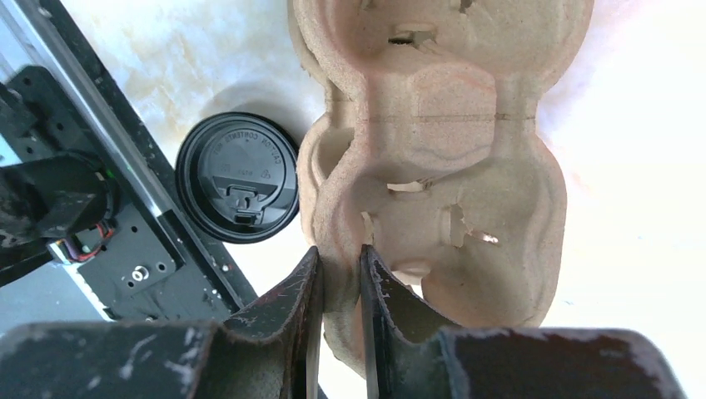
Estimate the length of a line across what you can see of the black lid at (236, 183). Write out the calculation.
Physical size ≈ 9.3 cm
Opposite edges: (233, 112), (240, 243)
Apparent size = √((240 - 233)² + (243 - 112)²) = 131 px
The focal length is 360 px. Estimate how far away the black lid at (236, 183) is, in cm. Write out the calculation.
Depth = focal length × physical size / apparent size = 360 × 9.3 / 131 = 25.6 cm
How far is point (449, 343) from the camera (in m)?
0.033
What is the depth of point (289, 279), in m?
0.103
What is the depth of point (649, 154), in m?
0.238
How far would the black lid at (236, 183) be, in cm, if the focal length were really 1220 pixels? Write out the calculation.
Depth = focal length × physical size / apparent size = 1220 × 9.3 / 131 = 86.6 cm
